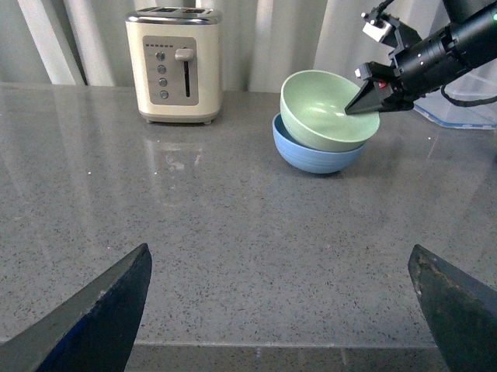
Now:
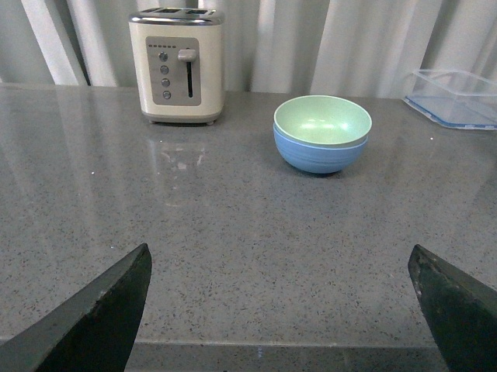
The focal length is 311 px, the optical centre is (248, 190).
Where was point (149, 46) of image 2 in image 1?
[146, 45]
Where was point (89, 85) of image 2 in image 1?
[86, 85]
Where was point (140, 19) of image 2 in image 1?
[137, 19]
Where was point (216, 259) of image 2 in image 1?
[213, 259]
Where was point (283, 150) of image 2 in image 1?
[282, 150]
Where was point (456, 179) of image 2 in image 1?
[454, 178]
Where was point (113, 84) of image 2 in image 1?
[110, 84]
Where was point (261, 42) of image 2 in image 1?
[259, 41]
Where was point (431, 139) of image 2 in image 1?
[429, 138]
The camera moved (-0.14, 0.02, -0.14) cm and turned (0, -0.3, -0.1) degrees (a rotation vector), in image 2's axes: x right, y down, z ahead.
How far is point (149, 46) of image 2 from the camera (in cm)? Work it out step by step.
In image 1: (146, 45)
Lens distortion: small
With the camera's turn undone = (146, 45) rotated by (0, 0.3, 0.1) degrees = (148, 45)
Parallax in x = 148 - 149 = -1 px, too small to triangulate
Depth by eye ≈ 49.1 cm
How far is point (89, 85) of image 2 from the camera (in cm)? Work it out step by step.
In image 1: (86, 85)
Lens distortion: small
With the camera's turn undone = (86, 85) rotated by (0, 0.3, 0.1) degrees = (88, 85)
Parallax in x = 88 - 89 = -1 px, too small to triangulate
Depth by eye ≈ 80.6 cm
